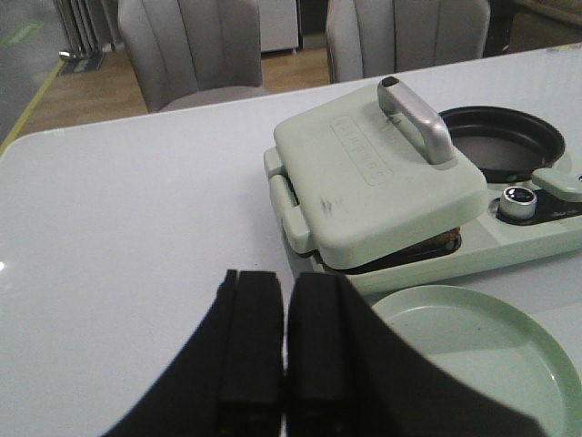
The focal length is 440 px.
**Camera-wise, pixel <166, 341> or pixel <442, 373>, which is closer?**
pixel <442, 373>

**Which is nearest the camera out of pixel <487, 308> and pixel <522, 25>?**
pixel <487, 308>

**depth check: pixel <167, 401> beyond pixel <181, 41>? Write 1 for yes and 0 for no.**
0

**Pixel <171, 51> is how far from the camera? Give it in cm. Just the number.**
161.3

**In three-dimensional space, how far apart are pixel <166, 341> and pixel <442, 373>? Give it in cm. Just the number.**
41.4

